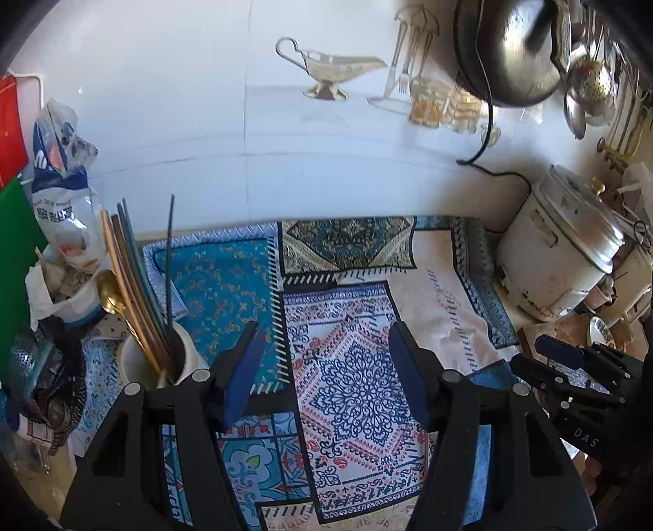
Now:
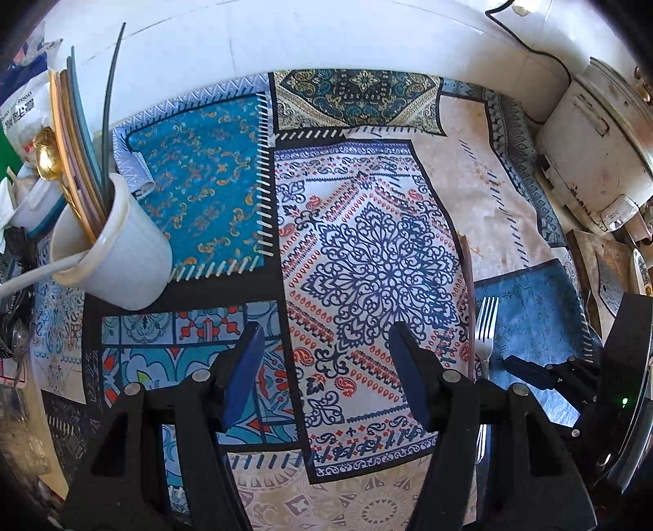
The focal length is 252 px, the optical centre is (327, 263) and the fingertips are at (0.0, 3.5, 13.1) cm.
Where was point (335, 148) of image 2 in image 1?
[329, 294]
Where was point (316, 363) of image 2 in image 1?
[320, 449]
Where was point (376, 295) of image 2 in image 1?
[359, 406]
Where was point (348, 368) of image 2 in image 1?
[342, 451]
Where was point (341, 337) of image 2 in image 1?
[336, 433]
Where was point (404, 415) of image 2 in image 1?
[379, 478]
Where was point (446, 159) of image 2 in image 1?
[414, 294]
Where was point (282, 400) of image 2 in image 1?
[299, 472]
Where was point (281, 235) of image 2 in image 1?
[294, 368]
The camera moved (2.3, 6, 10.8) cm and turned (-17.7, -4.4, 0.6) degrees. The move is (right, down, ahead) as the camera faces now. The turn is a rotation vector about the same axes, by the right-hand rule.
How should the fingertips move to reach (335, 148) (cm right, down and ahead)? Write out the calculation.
Match in image 1: (329, 294)
Lens distortion: too large to triangulate
Estimated depth ≈ 26.3 cm
Right of the camera ≈ 0.9 cm
Down from the camera ≈ -12.9 cm
Offset = (right, down, depth) − fingertips = (0.9, -12.9, 26.3) − (0.0, 3.5, 13.1) = (0.9, -16.4, 13.2) cm
Would the fingertips close on that exact spot? no
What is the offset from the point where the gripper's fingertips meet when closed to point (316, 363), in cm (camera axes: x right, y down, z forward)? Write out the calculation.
Match in image 1: (320, 449)
Lens distortion: noticeable, but triangulation still works here
Corrected for the turn = (320, 449) rotated by (17.7, 4.4, -0.6) degrees = (340, 349)
Parallax in x = 340 − 316 = 24 px
Pixels from centre = 340 − 327 = 13 px
Depth = (focal length × move right − pixels from centre × move ahead) / parallax = (252 × 2.3 − 13 × 10.8) / 24 = (579.6 − 140.4) / 24 = 439.2 / 24 = 18.3 cm
Right of the camera ≈ -0.9 cm
Down from the camera ≈ 7.7 cm
Offset = (right, down, depth) − fingertips = (-0.9, 7.7, 18.3) − (0.0, 3.5, 13.1) = (-0.9, 4.2, 5.2) cm
Would the fingertips close on that exact spot? no
